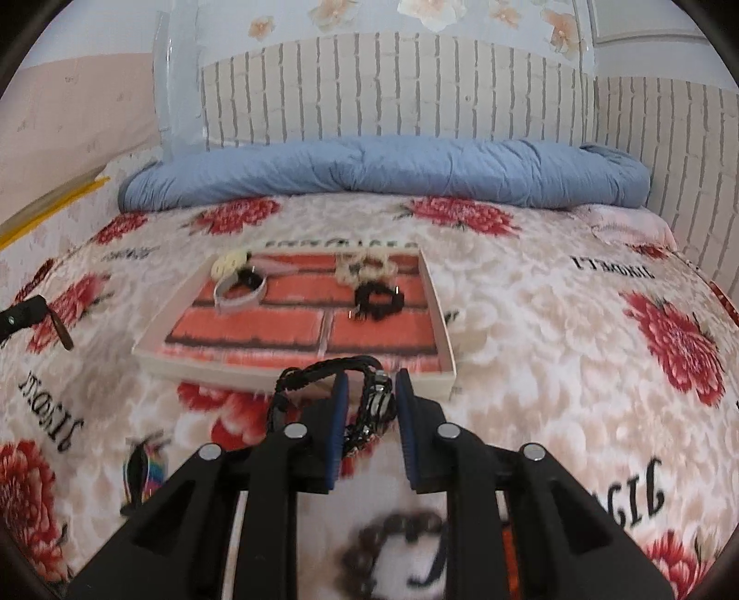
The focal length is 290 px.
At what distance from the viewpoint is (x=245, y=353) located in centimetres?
27.7

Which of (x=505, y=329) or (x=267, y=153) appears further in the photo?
(x=267, y=153)

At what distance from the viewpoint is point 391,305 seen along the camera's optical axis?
32.7 cm

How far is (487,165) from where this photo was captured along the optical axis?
68.9cm

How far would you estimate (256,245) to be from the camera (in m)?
0.50

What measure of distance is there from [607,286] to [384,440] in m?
0.46

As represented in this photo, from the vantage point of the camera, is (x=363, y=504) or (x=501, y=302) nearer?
(x=363, y=504)

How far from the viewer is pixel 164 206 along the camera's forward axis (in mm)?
792

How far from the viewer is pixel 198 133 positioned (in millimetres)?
995

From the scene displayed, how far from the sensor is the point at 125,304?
34.5cm

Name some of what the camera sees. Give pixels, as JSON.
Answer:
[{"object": "black multi-strand corded bracelet", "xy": [377, 406]}]

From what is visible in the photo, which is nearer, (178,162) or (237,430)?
(237,430)

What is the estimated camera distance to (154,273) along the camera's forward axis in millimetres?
424

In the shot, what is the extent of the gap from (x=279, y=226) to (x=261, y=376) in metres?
0.43

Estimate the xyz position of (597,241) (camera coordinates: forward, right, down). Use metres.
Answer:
(0.549, 0.585, -0.159)

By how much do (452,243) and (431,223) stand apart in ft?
0.34

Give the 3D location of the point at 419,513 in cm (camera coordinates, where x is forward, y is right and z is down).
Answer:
(15.0, 3.2, 14.0)

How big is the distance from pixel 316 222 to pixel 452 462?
568 millimetres
